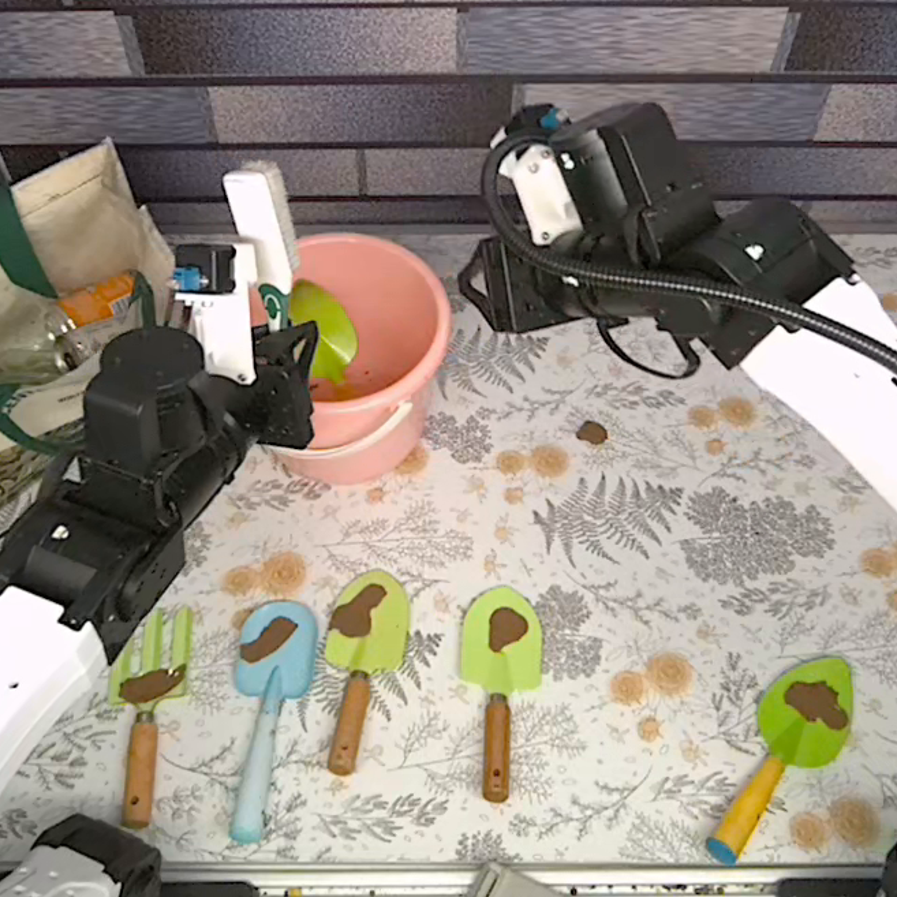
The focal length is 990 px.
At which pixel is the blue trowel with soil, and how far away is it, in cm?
(276, 647), 89.4 cm
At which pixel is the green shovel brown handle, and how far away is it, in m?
(501, 634), 0.909 m
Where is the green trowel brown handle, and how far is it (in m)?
(367, 627), 0.911 m
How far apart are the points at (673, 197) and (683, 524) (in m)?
0.52
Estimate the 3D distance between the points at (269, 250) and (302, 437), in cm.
13.3
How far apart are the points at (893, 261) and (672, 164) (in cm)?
78.3
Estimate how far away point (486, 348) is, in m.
1.12
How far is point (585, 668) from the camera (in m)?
0.89
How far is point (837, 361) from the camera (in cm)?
48.5
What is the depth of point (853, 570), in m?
0.95
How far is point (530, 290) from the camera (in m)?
0.66
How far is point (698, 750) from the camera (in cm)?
84.8
